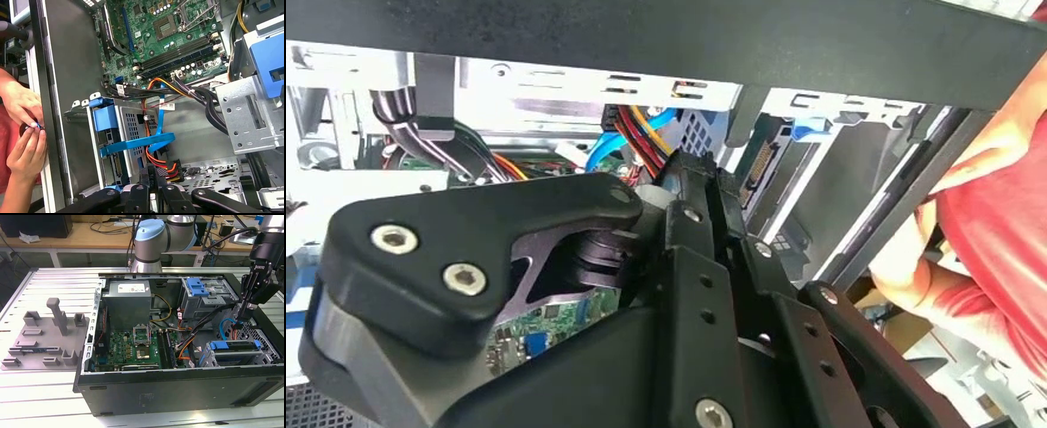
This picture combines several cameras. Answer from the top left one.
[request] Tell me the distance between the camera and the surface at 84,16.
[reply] It's 394 mm away.
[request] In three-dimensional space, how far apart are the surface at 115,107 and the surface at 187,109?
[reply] 163 mm
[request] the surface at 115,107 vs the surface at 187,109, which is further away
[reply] The farther one is the surface at 187,109.
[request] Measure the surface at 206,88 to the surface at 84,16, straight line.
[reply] 311 mm
